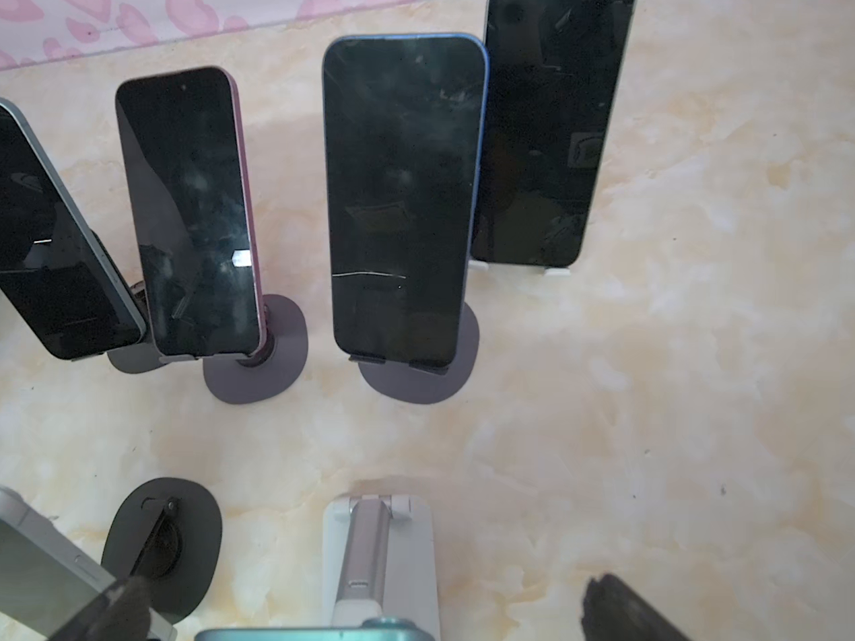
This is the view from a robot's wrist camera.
After flipping this image so top swaps with bottom, is the dark round-footed stand at (242,381) on the left or right?
Answer:
left
In standard image coordinates, is the x value of the black stand at (165,530) greater than half the image width?
Answer:
no
After a top-bottom mirror of this image, would the black stand at (165,530) sit in the left or right half?
Answer:
left
